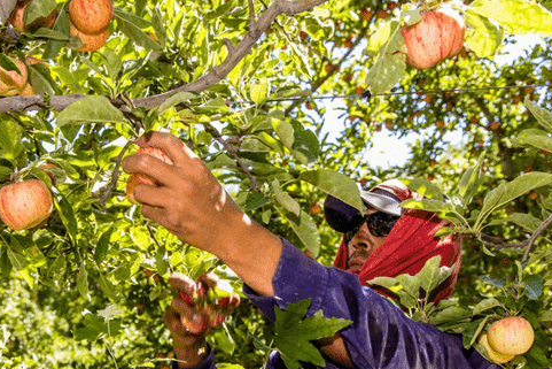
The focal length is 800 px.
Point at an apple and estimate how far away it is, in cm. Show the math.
Position in the image: (433, 39)
Edges: (406, 56), (460, 22)
Size in pixels = sqrt((460 - 406)**2 + (56 - 22)**2) = 64 px
True size ~ 8.3 cm
Distance = focal length * true size / size in pixels = 800 * 8.3 / 64 = 103.8 cm
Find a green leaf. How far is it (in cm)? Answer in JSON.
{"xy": [518, 16], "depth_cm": 94.5}
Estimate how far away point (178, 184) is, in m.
0.91
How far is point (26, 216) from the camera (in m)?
1.08
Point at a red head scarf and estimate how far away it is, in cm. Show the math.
Position in the image: (410, 248)
Edges: (334, 259), (459, 240)
Size in pixels = sqrt((459 - 334)**2 + (259 - 240)**2) = 126 px
True size ~ 22.2 cm
Distance = focal length * true size / size in pixels = 800 * 22.2 / 126 = 141.0 cm
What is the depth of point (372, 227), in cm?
155.4
